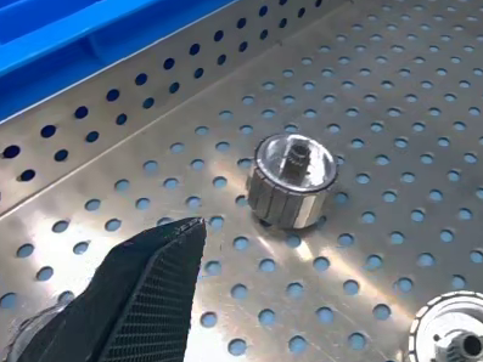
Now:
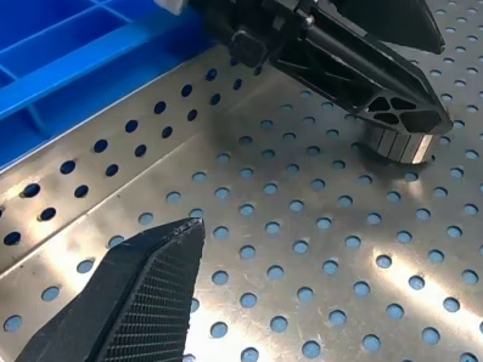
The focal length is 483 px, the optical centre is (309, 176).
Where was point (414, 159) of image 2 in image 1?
[299, 224]
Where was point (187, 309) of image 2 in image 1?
on the gripper
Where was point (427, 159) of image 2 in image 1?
[320, 221]
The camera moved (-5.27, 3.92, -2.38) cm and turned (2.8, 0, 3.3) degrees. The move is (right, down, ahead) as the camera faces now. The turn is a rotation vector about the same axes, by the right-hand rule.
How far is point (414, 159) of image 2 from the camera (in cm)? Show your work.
In image 1: (299, 224)
Lens distortion: small
With the camera's turn undone = (299, 224) rotated by (-2.8, 0, -3.3) degrees = (302, 248)
Parallax in x = 302 - 414 = -112 px
Pixels from centre = 302 - 309 = -7 px
Depth = (focal length * move right - pixels from centre * move ahead) / parallax = (483 * (-5.27) - (-7) * (-2.38)) / (-112) = (-2545.41 - 16.66) / (-112) = -2562.07 / (-112) = 22.9 cm
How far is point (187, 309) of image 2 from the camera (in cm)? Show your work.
In image 1: it moves with the camera, so can't triangulate
Depth by eye: about 9.1 cm
